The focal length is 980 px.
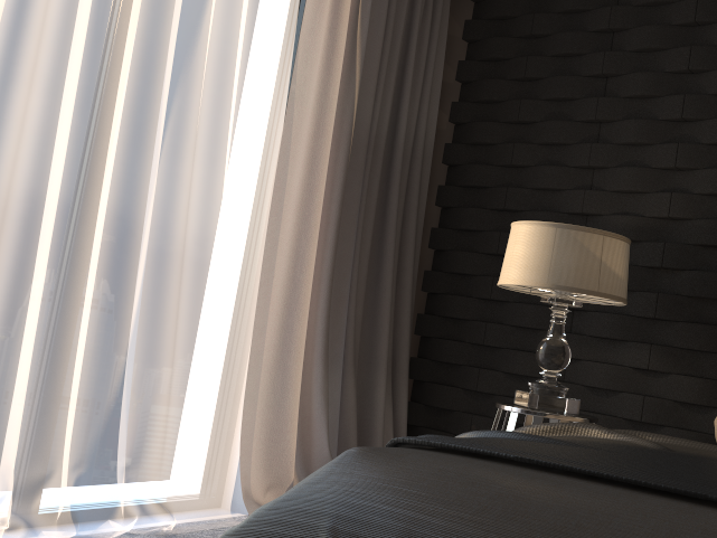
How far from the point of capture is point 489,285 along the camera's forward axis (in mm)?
4243

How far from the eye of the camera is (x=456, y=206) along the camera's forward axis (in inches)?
176

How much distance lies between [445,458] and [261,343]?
6.87 feet

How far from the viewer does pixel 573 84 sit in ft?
13.5

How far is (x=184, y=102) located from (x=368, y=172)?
100cm

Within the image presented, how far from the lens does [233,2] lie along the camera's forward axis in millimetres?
3577

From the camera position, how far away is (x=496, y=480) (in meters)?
1.66

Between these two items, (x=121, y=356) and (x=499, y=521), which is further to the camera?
(x=121, y=356)

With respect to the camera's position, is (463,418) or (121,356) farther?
(463,418)

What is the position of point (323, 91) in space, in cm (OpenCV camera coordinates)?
(-13, -71, 399)

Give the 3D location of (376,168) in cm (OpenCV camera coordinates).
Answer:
(8, -44, 430)

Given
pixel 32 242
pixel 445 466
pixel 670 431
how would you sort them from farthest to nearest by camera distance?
pixel 670 431 → pixel 32 242 → pixel 445 466

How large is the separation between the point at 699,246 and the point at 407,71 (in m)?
1.56

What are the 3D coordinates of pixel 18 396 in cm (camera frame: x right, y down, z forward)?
(-95, 36, 300)

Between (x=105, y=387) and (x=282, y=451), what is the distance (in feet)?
2.79

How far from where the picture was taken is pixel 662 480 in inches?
62.1

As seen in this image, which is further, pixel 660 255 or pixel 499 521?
pixel 660 255

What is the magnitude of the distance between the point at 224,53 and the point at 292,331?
3.54ft

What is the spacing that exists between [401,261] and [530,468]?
277 centimetres

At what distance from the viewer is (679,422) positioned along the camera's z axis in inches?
140

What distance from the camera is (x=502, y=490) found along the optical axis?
5.30ft

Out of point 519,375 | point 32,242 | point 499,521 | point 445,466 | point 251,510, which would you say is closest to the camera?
point 499,521

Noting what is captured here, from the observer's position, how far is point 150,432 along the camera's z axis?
3.48 metres
